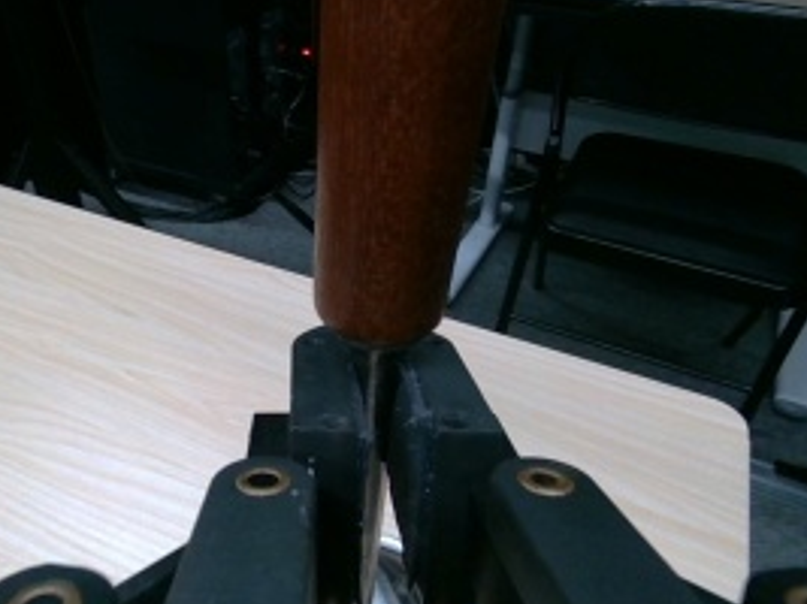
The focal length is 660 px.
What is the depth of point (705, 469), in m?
0.421
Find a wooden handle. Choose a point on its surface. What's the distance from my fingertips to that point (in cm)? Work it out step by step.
Where the fingertips would meet: pixel (362, 376), depth: about 11.2 cm
Wooden handle: pixel (406, 25), depth: about 6.6 cm
Forward = object depth - fingertip depth = 6.6 - 11.2 = -4.6 cm
Right of the fingertips: about 0.1 cm
Down from the fingertips: about -3.8 cm
Straight-line distance = sqrt(forward^2 + right^2 + down^2) = sqrt((-4.6)^2 + 0.1^2 + (-3.8)^2) = 6.0 cm
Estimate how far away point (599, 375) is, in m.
0.486
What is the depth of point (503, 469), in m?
0.074
